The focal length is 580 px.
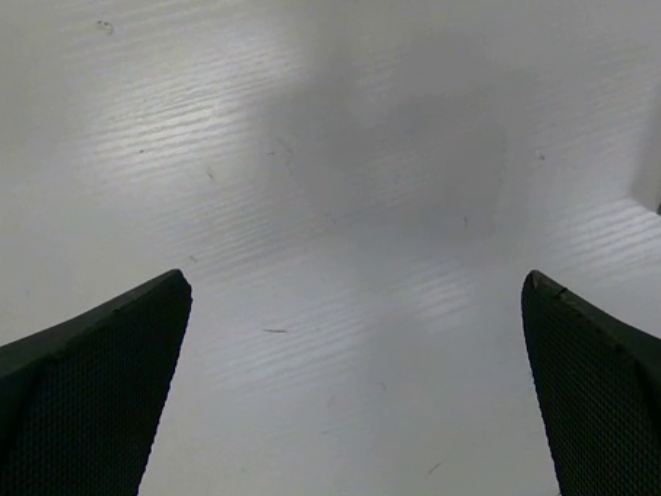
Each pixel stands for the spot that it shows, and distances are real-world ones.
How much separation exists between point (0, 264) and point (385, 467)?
0.234m

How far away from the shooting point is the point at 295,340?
313 mm

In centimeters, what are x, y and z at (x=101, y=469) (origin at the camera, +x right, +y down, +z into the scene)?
(-4.0, 3.9, 10.7)

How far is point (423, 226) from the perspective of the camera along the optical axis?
294mm

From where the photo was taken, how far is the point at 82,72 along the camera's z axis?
26.8 cm

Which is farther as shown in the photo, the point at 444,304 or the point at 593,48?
the point at 444,304

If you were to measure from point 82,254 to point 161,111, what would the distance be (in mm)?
83

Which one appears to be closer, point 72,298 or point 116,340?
point 116,340

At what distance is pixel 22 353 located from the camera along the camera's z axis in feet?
0.313

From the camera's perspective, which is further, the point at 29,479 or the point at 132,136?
the point at 132,136

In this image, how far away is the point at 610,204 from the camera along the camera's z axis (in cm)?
29.1

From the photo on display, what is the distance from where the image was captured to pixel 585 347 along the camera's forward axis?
0.099 m

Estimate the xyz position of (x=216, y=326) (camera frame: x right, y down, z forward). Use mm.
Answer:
(-59, 41, 309)

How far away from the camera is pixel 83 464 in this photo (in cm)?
10.1

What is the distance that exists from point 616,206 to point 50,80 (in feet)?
0.942

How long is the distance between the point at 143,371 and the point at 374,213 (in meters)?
0.184

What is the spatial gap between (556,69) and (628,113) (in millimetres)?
45

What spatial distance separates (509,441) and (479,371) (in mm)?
52

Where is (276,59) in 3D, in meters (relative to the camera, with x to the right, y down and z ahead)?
(-0.025, -0.089, 0.267)

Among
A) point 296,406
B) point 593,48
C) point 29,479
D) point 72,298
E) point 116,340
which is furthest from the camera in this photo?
point 296,406

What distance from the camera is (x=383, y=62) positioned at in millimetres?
268

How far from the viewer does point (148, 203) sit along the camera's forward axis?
288 millimetres

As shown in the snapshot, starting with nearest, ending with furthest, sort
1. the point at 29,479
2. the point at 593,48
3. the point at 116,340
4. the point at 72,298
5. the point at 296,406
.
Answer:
the point at 29,479
the point at 116,340
the point at 593,48
the point at 72,298
the point at 296,406
